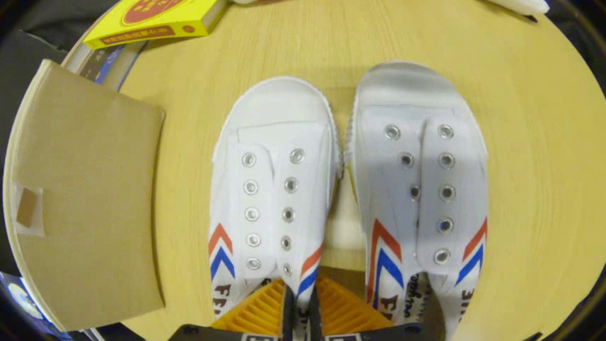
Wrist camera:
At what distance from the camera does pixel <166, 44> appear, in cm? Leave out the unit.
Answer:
26.0
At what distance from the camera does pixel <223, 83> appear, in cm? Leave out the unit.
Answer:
20.8
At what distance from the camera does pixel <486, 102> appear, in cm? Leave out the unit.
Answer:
13.3
